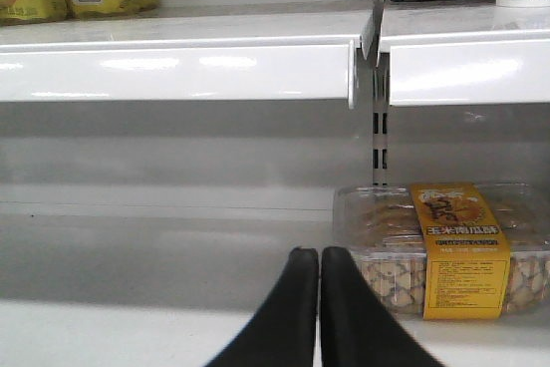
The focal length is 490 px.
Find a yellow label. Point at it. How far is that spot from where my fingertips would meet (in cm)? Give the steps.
Where the fingertips would meet: at (319, 284), depth: about 12.0 cm
Yellow label: at (465, 241), depth: about 44.5 cm
Ahead = object depth - fingertip depth = 44.5 - 12.0 = 32.5 cm
Right of the fingertips: about 13.2 cm
Down from the fingertips: about 4.3 cm
Straight-line distance = sqrt(ahead^2 + right^2 + down^2) = sqrt(32.5^2 + 13.2^2 + 4.3^2) = 35.3 cm
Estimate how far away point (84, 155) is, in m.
0.71
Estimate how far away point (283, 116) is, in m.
0.65
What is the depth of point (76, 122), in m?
0.70
